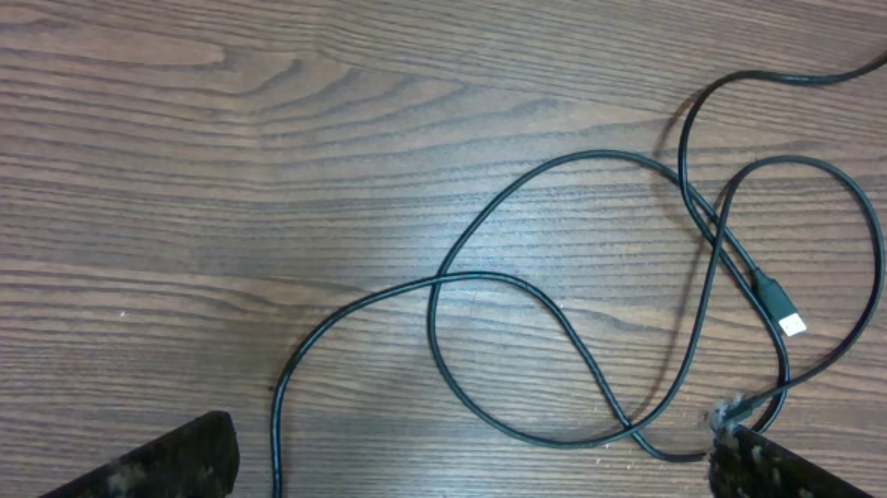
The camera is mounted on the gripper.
Does the TCP fall short of the small plug at pixel <769, 290> after 0.09 m along its heading?
Answer:
yes
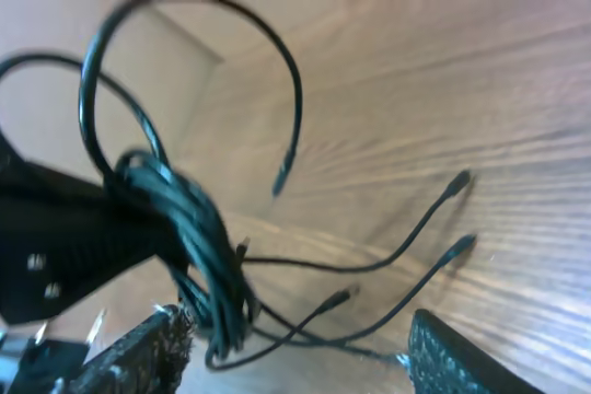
Does the TCP fall short of the small plug at pixel <463, 178> after 0.1 m along its heading?
Answer:
yes
